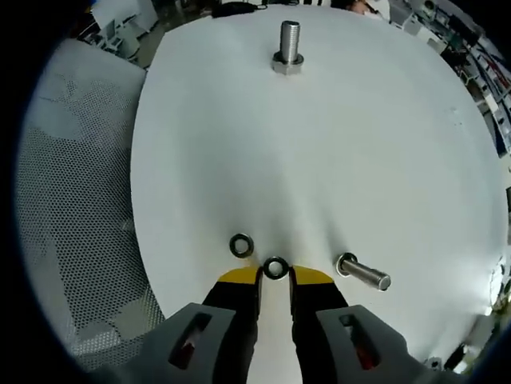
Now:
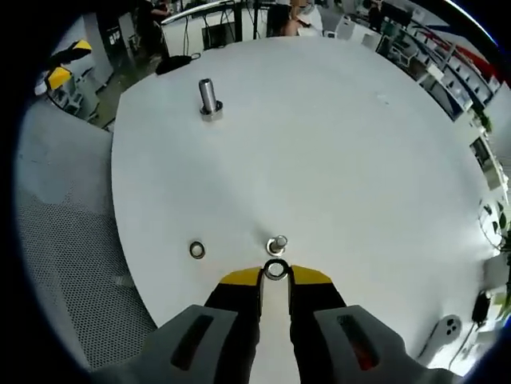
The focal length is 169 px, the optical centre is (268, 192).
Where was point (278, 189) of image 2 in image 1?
[361, 188]
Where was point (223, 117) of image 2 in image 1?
[301, 72]
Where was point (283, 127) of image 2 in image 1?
[373, 111]
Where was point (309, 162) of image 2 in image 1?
[396, 165]
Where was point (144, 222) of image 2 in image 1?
[169, 186]
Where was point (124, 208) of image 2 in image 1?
[146, 162]
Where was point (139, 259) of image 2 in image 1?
[154, 235]
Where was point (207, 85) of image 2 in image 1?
[293, 28]
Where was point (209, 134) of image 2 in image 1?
[281, 90]
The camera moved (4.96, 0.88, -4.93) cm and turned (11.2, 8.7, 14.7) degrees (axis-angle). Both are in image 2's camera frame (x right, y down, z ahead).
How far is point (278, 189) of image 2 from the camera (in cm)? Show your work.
Same point in image 1: (361, 188)
Lens distortion: too large to triangulate
Estimated depth ≈ 19.3 cm
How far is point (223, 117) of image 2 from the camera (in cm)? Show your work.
Same point in image 1: (301, 72)
Lens distortion: too large to triangulate
Estimated depth ≈ 23.7 cm
